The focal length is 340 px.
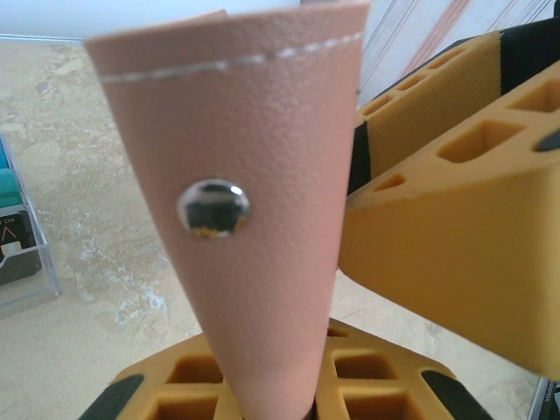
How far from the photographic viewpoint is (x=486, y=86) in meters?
0.097

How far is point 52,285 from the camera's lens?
263mm

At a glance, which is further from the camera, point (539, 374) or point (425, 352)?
point (425, 352)

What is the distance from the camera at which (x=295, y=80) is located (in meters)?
0.029

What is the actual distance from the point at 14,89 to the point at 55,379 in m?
0.327

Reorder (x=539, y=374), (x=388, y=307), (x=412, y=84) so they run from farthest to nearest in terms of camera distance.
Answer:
(x=388, y=307), (x=412, y=84), (x=539, y=374)

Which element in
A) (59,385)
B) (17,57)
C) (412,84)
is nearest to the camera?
(412,84)

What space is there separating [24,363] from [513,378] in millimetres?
481

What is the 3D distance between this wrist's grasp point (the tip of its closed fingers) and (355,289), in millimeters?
310

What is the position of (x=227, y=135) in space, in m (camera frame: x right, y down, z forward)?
(-0.004, -0.006, 0.030)

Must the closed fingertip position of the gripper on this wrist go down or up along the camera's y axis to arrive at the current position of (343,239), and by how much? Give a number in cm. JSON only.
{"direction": "up", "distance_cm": 2.8}

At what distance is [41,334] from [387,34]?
2.543ft

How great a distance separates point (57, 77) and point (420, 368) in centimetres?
50.6

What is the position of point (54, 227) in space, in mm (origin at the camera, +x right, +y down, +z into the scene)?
(-194, 18, 296)

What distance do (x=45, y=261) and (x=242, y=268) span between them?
0.299 metres

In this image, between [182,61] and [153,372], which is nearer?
[182,61]

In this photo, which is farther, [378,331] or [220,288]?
[378,331]

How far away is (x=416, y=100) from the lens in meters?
0.098

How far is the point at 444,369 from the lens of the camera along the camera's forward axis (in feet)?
0.208

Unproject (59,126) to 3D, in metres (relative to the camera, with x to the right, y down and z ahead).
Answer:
(-0.239, -0.090, 0.372)

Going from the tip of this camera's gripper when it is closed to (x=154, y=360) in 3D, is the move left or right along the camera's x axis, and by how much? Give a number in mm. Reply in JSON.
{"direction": "left", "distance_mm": 26}

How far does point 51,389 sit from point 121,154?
9.48 inches

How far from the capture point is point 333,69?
3.1 centimetres

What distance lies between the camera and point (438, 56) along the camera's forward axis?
0.360 feet

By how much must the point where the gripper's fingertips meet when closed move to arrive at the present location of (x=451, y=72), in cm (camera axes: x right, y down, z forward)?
(4.9, -7.3, 0.2)

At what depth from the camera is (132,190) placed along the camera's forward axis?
0.355 meters

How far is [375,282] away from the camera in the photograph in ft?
0.210
